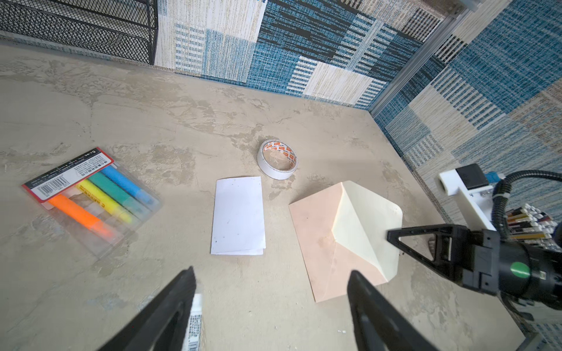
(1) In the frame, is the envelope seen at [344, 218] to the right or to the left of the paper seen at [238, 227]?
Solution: Right.
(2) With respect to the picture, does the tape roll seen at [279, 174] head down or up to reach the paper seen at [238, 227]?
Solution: Down.
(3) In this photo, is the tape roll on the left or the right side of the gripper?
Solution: Right.
